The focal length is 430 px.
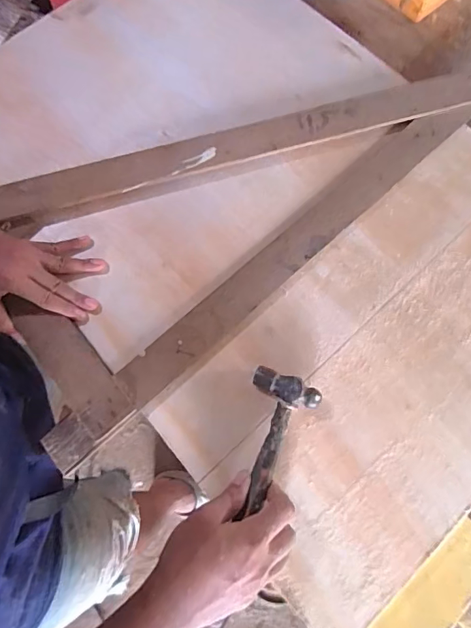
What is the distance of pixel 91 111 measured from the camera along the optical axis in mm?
650

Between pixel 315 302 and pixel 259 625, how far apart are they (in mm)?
1139

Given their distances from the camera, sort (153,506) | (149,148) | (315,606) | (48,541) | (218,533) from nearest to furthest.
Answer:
(218,533), (315,606), (48,541), (149,148), (153,506)

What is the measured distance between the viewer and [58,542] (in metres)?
0.566

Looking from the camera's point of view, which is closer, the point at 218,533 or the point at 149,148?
the point at 218,533

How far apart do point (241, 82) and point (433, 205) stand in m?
0.334

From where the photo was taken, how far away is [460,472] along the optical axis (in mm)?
491

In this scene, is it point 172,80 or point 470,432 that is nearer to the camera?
point 470,432

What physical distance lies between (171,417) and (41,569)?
0.732ft

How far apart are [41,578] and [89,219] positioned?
0.431 meters

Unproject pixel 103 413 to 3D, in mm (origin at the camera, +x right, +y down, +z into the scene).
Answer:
(-149, 110, 512)

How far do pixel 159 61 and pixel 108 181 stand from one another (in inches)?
9.64

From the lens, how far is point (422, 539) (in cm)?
48.1

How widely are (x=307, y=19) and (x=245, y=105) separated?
19.0cm

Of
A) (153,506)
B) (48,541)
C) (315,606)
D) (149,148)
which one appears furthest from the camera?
(153,506)

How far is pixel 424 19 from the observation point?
67.1 cm

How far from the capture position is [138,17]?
0.680 metres

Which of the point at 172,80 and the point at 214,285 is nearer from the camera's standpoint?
the point at 214,285

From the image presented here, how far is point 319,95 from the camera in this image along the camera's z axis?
1.986ft

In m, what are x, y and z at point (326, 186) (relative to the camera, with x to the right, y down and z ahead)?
(0.125, -0.177, 0.576)

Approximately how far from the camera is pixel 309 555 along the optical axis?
1.584ft

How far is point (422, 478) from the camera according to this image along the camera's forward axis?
49.2 cm

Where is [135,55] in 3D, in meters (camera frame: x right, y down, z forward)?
(-0.164, -0.425, 0.668)
